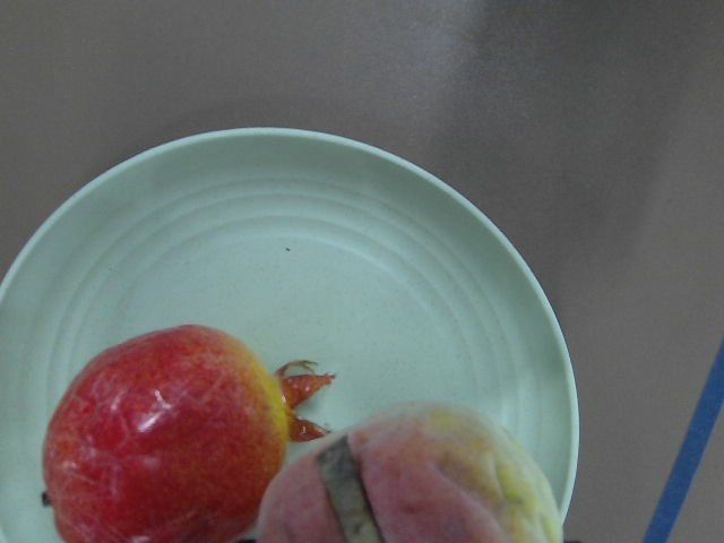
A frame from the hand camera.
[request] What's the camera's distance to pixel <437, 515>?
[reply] Approximately 13.4 centimeters.
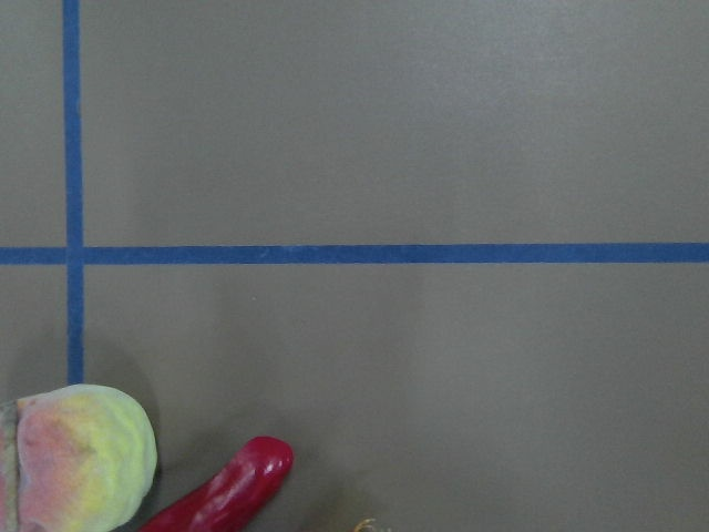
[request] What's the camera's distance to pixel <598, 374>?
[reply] Approximately 26.2 centimeters.
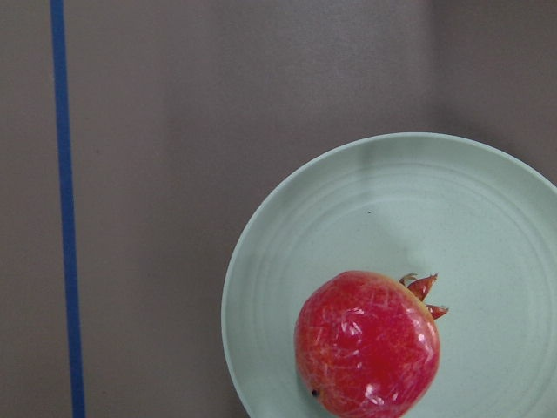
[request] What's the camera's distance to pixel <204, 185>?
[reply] Approximately 28.1 centimeters.
